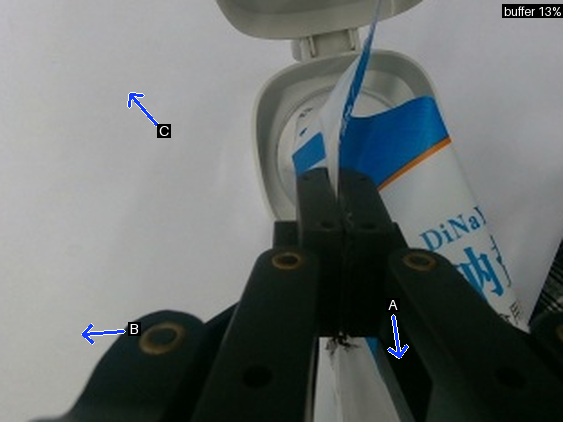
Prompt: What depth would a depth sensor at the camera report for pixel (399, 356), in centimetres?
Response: Roughly 7.6 cm.

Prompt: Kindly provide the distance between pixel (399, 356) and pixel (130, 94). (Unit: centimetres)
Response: Roughly 24.1 cm.

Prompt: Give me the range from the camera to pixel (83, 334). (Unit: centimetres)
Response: Roughly 25.9 cm.

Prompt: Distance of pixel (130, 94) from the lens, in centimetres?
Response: Roughly 25.8 cm.

